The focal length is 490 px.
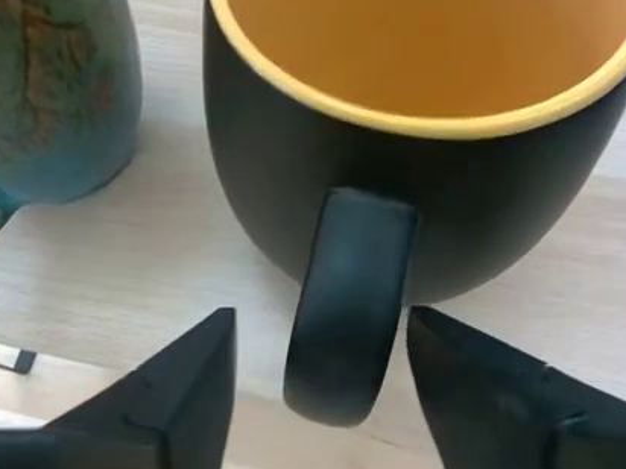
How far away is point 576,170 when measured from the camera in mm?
106

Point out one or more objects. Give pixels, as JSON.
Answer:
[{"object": "dark yellow-lined mug", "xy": [433, 116]}]

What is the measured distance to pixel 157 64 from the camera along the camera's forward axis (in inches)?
9.07

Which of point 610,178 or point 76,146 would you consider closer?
point 76,146

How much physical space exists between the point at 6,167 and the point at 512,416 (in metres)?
0.153

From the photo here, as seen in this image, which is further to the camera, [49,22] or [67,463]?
[49,22]

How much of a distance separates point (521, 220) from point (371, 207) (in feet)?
0.123

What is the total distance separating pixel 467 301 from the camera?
18.2 centimetres

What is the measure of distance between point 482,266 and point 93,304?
141mm

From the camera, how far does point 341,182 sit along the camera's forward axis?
9.8cm

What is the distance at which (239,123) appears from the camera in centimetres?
10.5

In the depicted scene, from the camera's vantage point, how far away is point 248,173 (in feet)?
0.372

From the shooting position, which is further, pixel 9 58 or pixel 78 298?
pixel 78 298

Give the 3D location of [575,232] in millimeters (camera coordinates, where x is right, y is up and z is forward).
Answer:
(98, 0, 192)

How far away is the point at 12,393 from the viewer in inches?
12.26

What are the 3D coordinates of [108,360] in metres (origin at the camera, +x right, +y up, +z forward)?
(-0.076, -0.047, 0.177)

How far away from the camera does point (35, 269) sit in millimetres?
189

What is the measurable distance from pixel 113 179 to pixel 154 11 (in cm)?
9.9
